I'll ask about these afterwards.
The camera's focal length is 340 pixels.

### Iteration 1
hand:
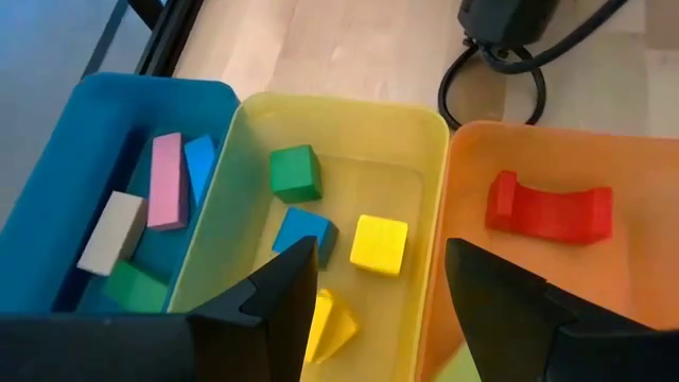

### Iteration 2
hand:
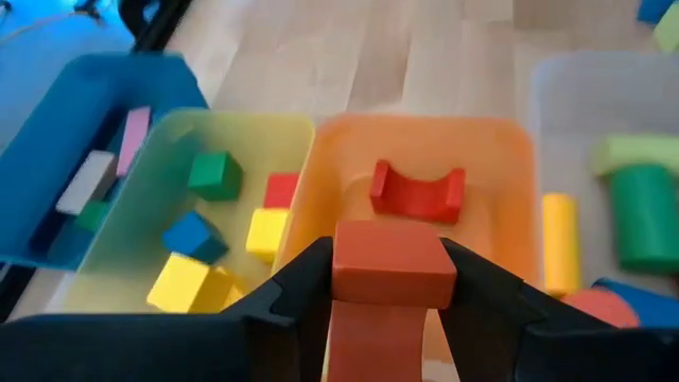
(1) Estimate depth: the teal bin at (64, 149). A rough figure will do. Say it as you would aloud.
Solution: Three hundred eight millimetres.
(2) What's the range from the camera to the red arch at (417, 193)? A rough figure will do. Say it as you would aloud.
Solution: Two hundred forty-six millimetres.
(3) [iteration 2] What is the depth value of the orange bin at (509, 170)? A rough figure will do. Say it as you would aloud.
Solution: Two hundred nineteen millimetres.
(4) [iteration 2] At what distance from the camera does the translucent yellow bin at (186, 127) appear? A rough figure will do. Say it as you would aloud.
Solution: Two hundred sixty-five millimetres.
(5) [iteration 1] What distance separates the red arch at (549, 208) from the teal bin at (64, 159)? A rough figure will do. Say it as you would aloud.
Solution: Three hundred twenty-one millimetres.
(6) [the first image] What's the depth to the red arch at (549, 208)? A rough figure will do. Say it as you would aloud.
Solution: Two hundred nine millimetres.
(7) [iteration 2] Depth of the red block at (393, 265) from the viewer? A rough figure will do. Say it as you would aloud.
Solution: Eighty-one millimetres.
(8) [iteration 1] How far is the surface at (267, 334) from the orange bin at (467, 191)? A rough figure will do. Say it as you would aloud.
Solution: Two hundred two millimetres.
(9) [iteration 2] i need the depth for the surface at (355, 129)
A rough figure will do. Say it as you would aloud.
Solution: Two hundred twenty-nine millimetres.
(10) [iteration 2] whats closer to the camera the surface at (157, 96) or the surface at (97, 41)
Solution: The surface at (157, 96).
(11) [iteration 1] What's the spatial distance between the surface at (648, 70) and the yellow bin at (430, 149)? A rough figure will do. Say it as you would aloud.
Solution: One hundred seventy-seven millimetres.
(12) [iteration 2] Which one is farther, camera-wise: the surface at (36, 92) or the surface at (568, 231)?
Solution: The surface at (36, 92).
